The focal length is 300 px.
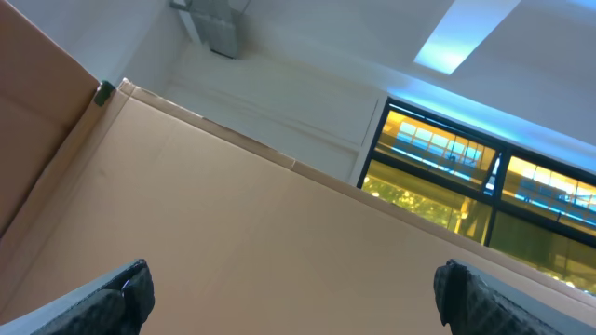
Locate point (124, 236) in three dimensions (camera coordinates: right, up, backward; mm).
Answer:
(-427, -168, -733)

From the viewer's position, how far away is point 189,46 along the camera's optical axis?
114.43 inches

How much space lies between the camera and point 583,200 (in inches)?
105.00

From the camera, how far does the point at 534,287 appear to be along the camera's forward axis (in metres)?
0.82

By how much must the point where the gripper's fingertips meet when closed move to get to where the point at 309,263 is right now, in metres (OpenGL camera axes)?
(0.028, -0.210, -0.675)

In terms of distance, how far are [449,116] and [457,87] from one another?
1.234 ft

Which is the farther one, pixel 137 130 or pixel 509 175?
pixel 509 175

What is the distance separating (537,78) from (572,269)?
5.447ft

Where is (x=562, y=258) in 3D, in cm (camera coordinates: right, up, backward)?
(228.2, -77.9, -258.4)

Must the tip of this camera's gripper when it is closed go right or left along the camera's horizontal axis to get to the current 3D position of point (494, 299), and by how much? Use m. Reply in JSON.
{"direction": "right", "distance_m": 0.048}

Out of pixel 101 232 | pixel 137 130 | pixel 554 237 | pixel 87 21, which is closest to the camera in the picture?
pixel 101 232

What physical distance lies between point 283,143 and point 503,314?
8.765ft

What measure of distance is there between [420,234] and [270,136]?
2.06 meters

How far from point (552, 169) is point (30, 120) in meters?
3.50

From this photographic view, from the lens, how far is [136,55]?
2306mm

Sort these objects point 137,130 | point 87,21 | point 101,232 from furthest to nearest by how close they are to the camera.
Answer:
point 87,21 > point 137,130 > point 101,232

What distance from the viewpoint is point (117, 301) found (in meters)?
0.08

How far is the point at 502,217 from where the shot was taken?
8.632 ft

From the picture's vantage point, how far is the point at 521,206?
2.65 meters

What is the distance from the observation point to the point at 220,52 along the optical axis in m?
2.94

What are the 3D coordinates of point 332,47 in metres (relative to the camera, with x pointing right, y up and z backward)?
(0.282, 1.004, -2.512)

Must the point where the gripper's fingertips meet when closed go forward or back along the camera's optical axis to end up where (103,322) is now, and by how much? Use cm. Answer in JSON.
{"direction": "back", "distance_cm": 2.1}

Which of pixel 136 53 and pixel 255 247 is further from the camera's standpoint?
pixel 136 53

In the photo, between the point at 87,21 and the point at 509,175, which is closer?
the point at 87,21

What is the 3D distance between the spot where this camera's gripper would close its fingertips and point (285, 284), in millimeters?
706

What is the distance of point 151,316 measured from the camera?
0.70m

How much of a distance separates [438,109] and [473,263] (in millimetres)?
2142
